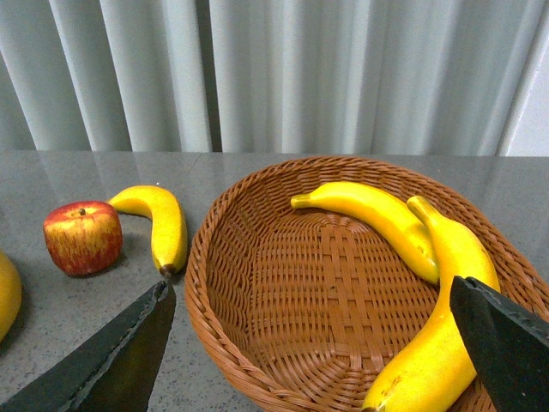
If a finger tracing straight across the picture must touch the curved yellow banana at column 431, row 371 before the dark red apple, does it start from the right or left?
Right.
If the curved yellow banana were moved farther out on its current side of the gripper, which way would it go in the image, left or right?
Right.
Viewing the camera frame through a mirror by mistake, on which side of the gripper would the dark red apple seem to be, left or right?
Right.
